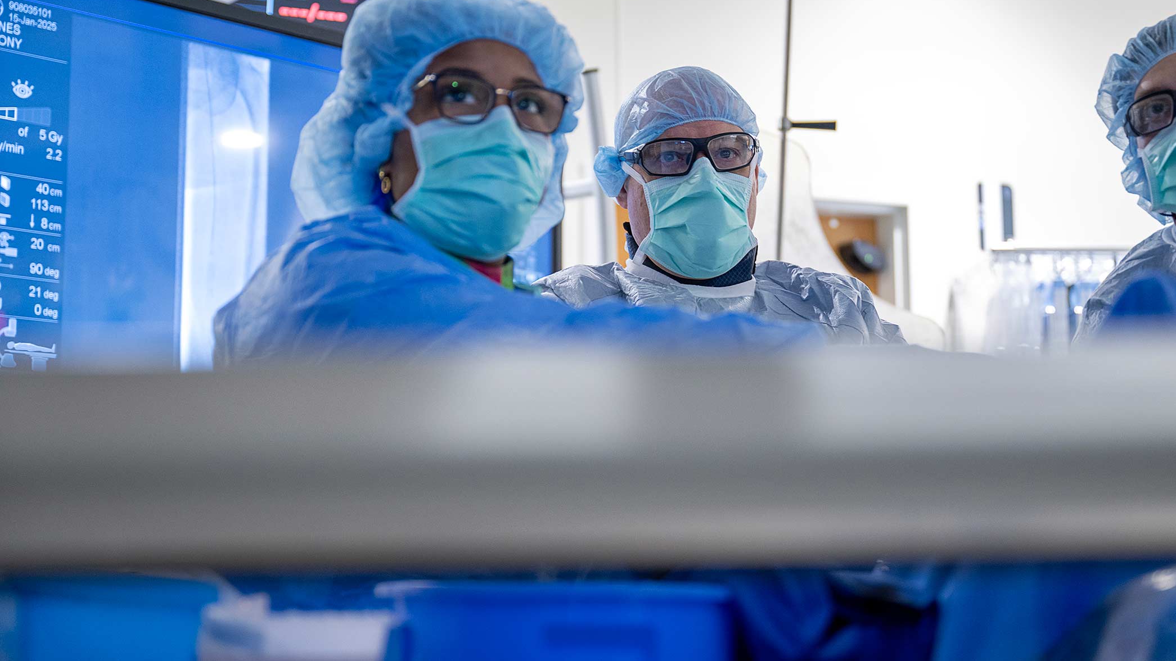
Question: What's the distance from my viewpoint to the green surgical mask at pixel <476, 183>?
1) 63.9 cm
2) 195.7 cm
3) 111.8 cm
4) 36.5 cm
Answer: 3)

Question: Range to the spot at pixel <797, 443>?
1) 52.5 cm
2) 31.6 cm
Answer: 1)

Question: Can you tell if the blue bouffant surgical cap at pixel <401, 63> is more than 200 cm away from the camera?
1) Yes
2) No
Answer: 2)

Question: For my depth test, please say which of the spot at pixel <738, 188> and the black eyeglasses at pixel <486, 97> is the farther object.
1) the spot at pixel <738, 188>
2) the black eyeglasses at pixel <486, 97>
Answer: 1)

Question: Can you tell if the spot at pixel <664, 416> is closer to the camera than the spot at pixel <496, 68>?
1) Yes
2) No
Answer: 1)

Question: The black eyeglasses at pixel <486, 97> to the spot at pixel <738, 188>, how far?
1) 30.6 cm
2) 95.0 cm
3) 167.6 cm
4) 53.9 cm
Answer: 4)

